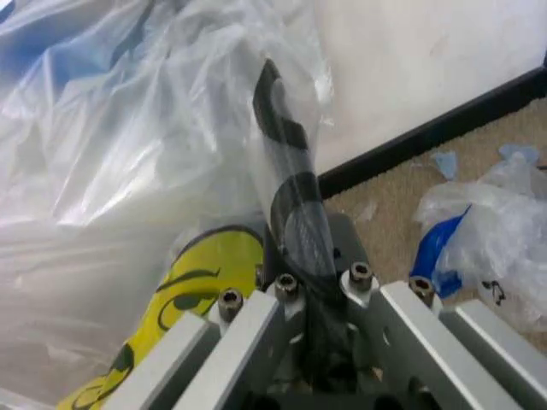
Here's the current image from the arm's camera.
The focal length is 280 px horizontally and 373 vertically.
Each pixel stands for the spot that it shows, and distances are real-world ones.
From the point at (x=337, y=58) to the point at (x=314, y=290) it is 15.3 inches.
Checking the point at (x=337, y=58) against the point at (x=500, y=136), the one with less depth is the point at (x=337, y=58).
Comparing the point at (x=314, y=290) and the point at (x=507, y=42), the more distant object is the point at (x=507, y=42).
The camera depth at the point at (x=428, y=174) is 20.2 inches.
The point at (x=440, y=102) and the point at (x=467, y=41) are 3.2 inches apart.
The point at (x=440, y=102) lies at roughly 19.2 inches from the camera.
